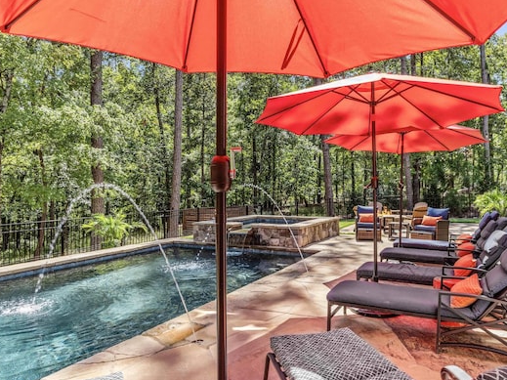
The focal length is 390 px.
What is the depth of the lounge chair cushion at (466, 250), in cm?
651.6
